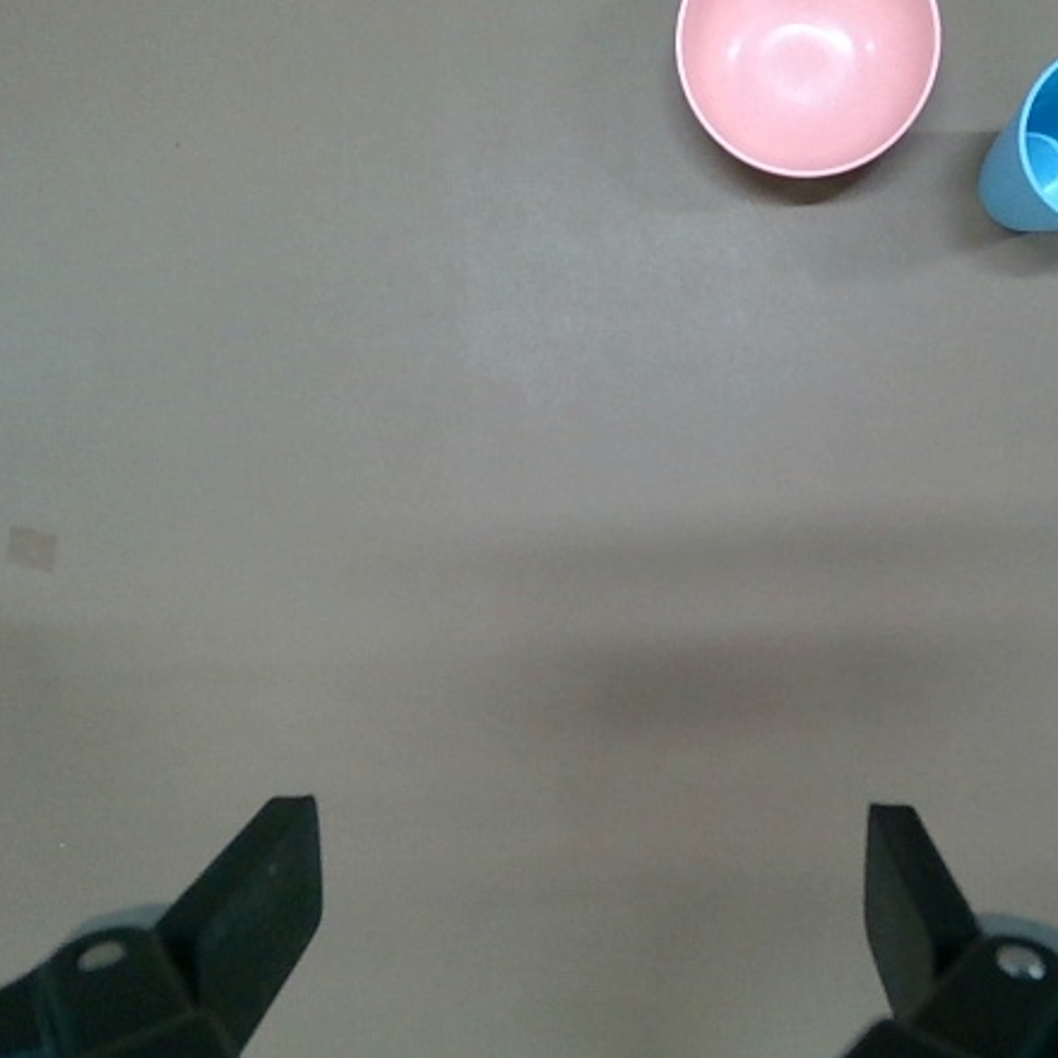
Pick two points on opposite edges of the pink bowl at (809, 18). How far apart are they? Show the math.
Actual span: about 13.4 cm
Edge pixels: (676, 40), (938, 40)
Span in pixels = 938 - 676 = 262 px
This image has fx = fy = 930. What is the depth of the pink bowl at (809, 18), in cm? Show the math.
Depth = focal length * actual span / span in pixels = 930 * 13.4 / 262 = 47.6 cm
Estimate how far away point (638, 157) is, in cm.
53.5
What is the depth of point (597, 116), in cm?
53.4
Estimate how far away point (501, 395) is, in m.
0.552
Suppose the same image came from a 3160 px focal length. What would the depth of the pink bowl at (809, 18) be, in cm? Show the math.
Depth = focal length * actual span / span in pixels = 3160 * 13.4 / 262 = 161.6 cm
